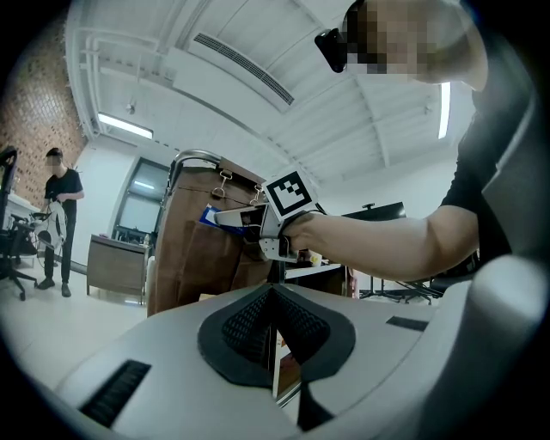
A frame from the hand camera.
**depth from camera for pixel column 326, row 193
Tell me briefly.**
Close to 3.97 meters.

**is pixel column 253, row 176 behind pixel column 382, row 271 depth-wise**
yes

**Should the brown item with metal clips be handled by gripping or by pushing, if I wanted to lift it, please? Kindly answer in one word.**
Gripping

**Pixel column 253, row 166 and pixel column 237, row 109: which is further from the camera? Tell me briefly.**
That would be pixel column 253, row 166.

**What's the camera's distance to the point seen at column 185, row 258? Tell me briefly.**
Depth: 0.22 meters.

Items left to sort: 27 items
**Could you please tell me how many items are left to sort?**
27 items

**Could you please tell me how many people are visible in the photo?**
There are two people visible.

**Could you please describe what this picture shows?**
A fisheye view from a gripper shows a person in a dark top reaching toward a brown hanging item with a device bearing a black-and-white square marker, while another person stands in the background of a white-ceilinged room.

